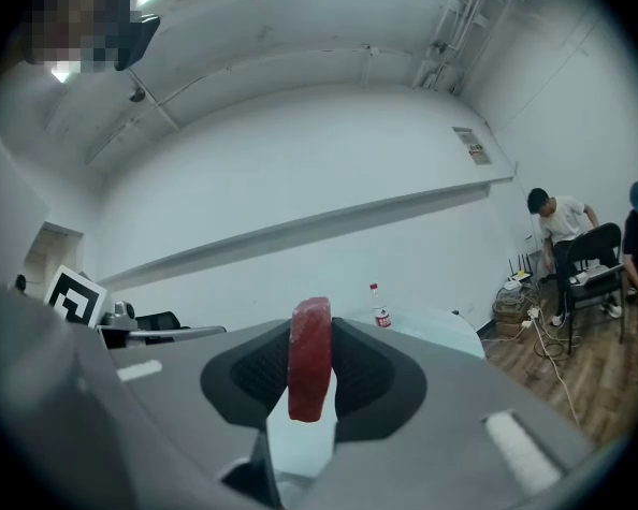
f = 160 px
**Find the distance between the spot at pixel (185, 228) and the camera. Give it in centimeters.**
That's 113 cm.

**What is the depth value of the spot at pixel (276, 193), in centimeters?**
Roughly 115 cm from the viewpoint.

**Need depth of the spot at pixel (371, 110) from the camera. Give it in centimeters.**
Maybe 125 cm.

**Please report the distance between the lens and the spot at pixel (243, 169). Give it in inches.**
Approximately 46 in.

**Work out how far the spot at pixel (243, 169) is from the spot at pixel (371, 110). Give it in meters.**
Roughly 1.40 m in a straight line.

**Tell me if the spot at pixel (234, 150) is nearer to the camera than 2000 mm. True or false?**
true

